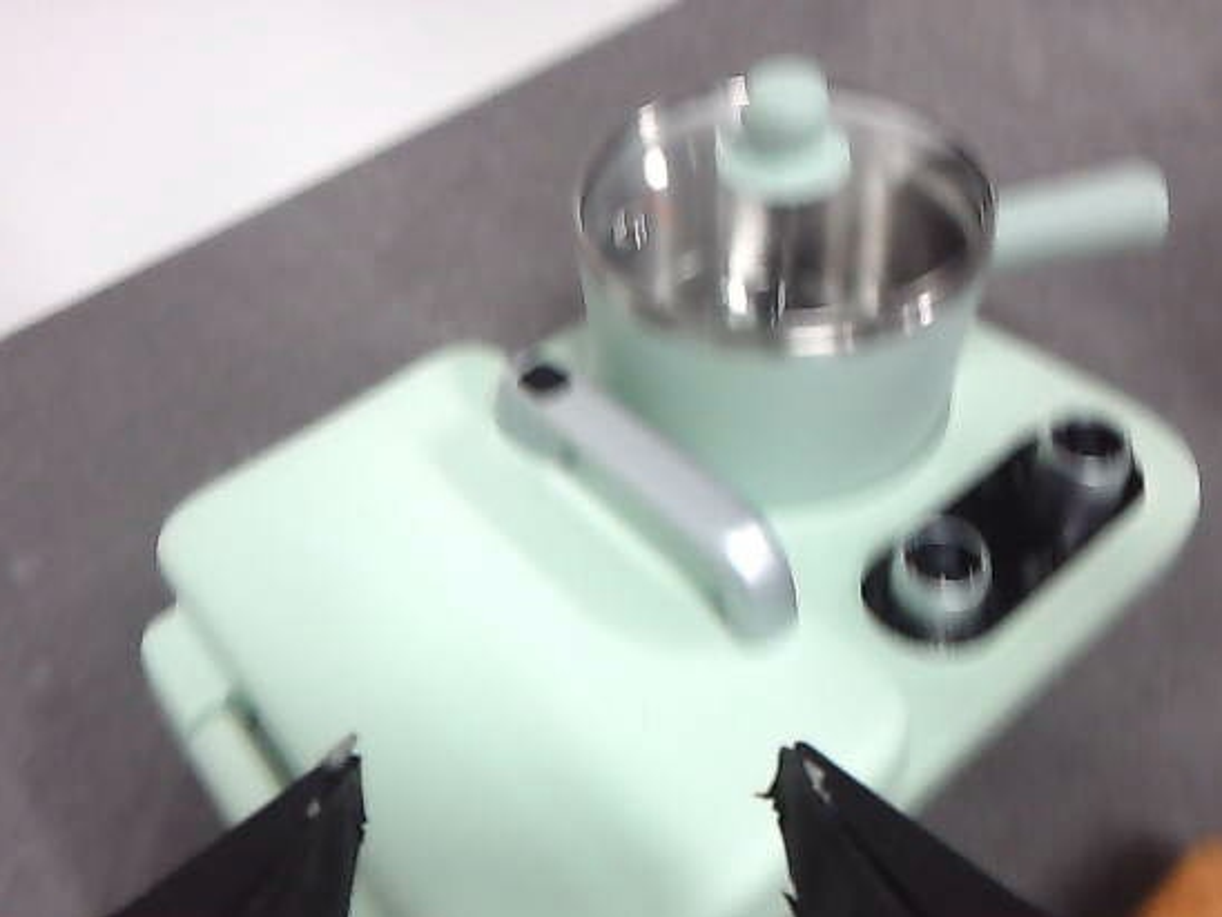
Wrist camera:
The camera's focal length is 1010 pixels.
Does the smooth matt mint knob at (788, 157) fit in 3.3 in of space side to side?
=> Yes
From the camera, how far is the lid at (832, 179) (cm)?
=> Roughly 36.5 cm
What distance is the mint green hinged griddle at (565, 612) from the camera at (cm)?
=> Roughly 34.6 cm
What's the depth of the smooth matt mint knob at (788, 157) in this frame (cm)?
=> Roughly 36.1 cm
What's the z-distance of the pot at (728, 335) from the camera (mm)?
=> Roughly 347 mm
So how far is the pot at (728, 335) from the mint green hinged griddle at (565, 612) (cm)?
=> Roughly 11.0 cm
